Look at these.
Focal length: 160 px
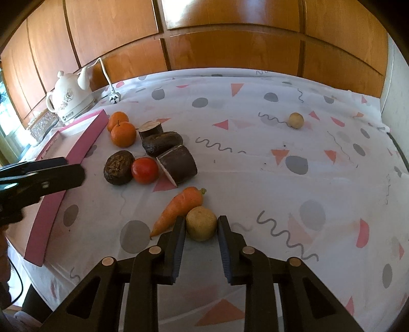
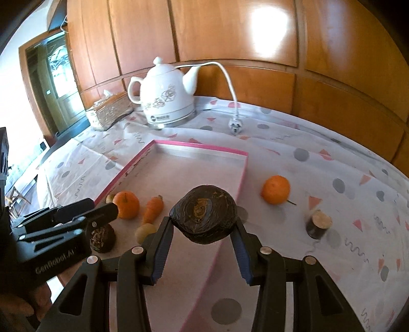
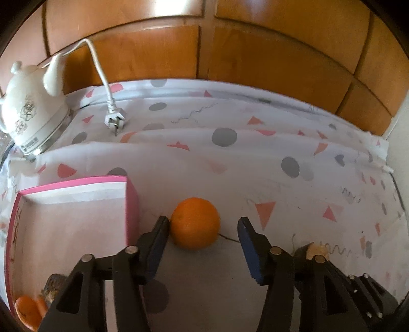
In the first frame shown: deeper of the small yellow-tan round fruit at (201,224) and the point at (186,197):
The point at (186,197).
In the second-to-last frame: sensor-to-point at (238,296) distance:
126 mm.
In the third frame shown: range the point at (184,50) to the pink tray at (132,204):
280 mm.
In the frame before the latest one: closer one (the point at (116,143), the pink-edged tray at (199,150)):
The pink-edged tray at (199,150).
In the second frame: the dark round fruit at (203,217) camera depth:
105 mm.
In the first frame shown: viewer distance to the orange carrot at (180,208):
127 mm.
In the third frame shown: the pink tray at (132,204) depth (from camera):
116 mm.
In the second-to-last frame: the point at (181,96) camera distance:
360 mm.
